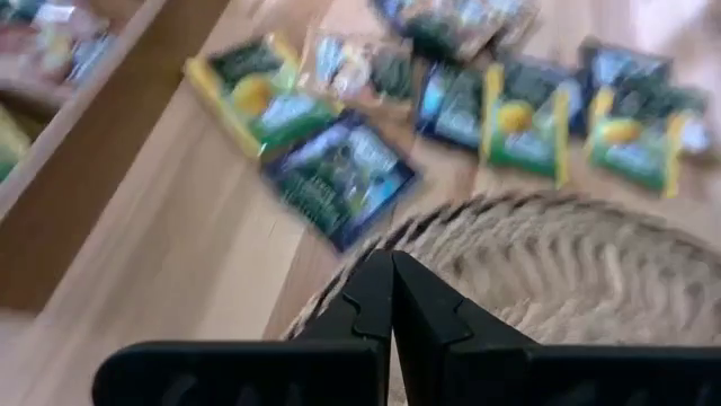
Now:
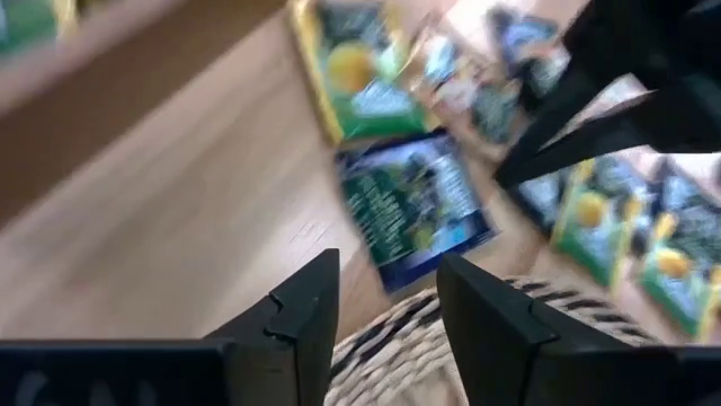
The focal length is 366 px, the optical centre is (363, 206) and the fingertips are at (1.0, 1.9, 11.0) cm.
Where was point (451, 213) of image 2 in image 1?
[375, 172]
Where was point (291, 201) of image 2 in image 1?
[238, 216]
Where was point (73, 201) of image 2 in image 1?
[80, 275]
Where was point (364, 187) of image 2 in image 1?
[292, 182]
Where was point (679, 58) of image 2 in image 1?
out of view
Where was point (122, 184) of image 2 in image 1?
[110, 250]
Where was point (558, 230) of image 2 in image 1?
[484, 147]
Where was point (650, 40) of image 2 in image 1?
out of view
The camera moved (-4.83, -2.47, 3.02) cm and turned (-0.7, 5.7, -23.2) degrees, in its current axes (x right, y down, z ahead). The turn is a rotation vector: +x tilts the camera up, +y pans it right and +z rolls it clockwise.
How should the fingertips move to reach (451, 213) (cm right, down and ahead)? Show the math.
In image 1: (375, 172)
Lens distortion: small
Corrected for the turn = (375, 172) rotated by (0.7, -5.7, 23.2) degrees = (353, 168)
Disparity in x = 353 − 451 = -98 px
Pixels from centre = 353 − 363 = -10 px
Depth = (focal length × move right − pixels from centre × move ahead) ÷ disparity = (366 × (-4.83) − (-10) × 3.02) ÷ (-98) = (-1767.78 − (-30.2)) ÷ (-98) = -1737.58 ÷ (-98) = 17.7 cm
Right of the camera = (x − centre x) × depth ÷ focal length = (451 − 363) × 17.7 ÷ 366 = 4.3 cm
Down from the camera = (y − centre y) × depth ÷ focal length = (213 − 206) × 17.7 ÷ 366 = 0.3 cm
Offset = (right, down, depth) − fingertips = (4.3, 0.3, 17.7) − (1.0, 1.9, 11.0) = (3.3, -1.6, 6.7) cm
If I closed now, would that point be between the fingertips? no
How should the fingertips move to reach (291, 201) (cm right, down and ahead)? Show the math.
In image 1: (238, 216)
Lens distortion: small
Corrected for the turn = (238, 216) rotated by (0.7, -5.7, 23.2) degrees = (204, 152)
Disparity in x = 204 − 291 = -87 px
Pixels from centre = 204 − 363 = -159 px
Depth = (focal length × move right − pixels from centre × move ahead) ÷ disparity = (366 × (-4.83) − (-159) × 3.02) ÷ (-87) = (-1767.78 − (-480.18)) ÷ (-87) = -1287.6 ÷ (-87) = 14.8 cm
Right of the camera = (x − centre x) × depth ÷ focal length = (291 − 363) × 14.8 ÷ 366 = -2.9 cm
Down from the camera = (y − centre y) × depth ÷ focal length = (201 − 206) × 14.8 ÷ 366 = -0.2 cm
Offset = (right, down, depth) − fingertips = (-2.9, -0.2, 14.8) − (1.0, 1.9, 11.0) = (-3.9, -2.1, 3.8) cm
If I closed now, would that point be between the fingertips? no
